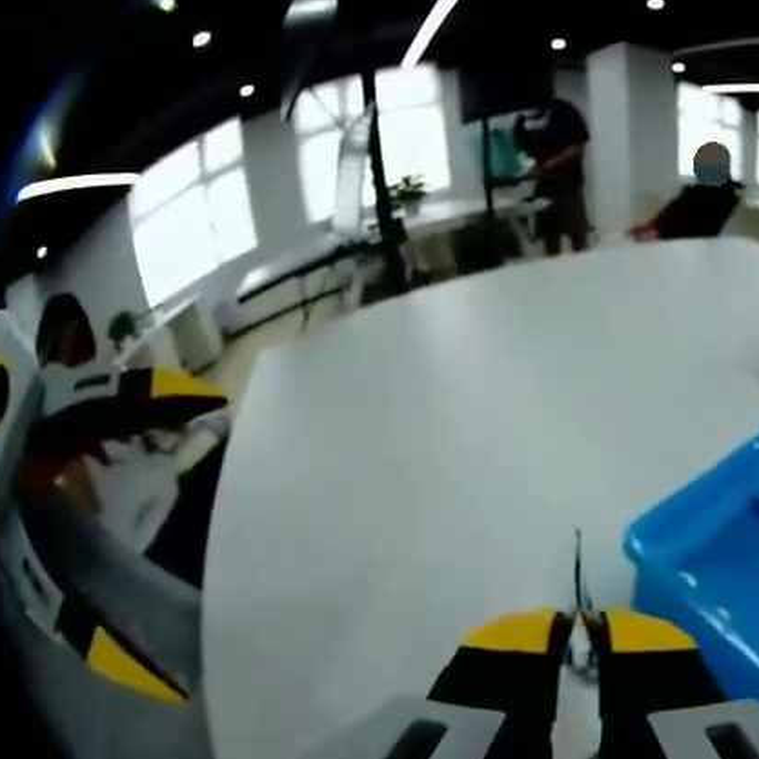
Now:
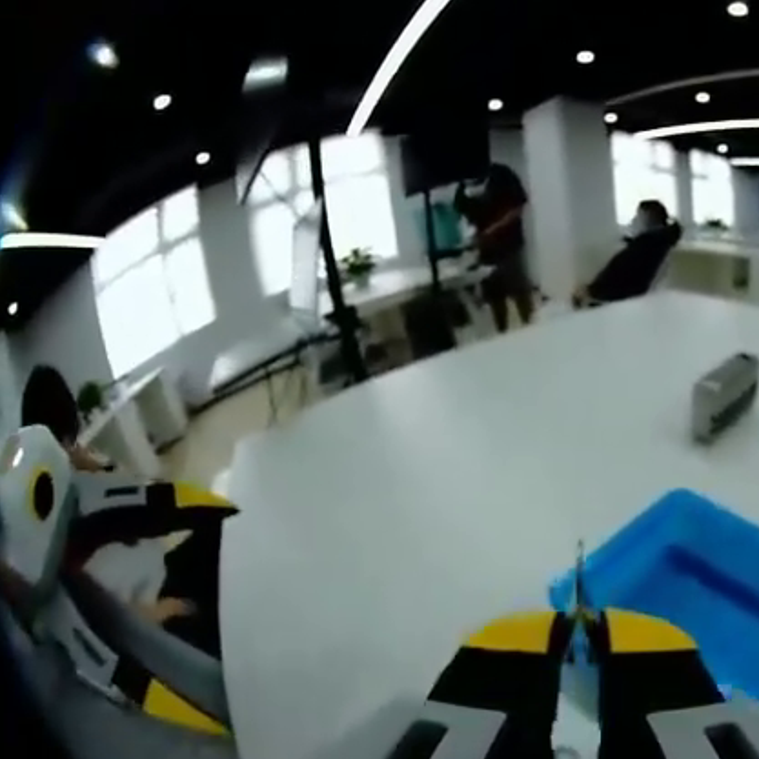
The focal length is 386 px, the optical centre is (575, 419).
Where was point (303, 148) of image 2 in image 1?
[355, 79]
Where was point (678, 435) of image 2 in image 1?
[758, 375]
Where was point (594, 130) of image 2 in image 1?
[661, 78]
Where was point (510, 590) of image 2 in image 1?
[558, 531]
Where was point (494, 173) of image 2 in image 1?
[556, 108]
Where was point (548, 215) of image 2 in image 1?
[609, 158]
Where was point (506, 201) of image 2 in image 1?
[568, 137]
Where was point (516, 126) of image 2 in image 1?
[579, 67]
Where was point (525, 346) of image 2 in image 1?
[584, 270]
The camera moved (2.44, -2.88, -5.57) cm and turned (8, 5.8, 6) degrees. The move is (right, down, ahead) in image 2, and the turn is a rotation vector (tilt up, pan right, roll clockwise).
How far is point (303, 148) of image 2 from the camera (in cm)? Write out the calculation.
Same point in image 1: (355, 79)
Lens distortion: too large to triangulate
Estimated depth ≈ 222.8 cm
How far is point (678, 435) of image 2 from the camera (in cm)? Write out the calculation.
Same point in image 1: (758, 375)
Lens distortion: too large to triangulate
Estimated depth ≈ 41.8 cm
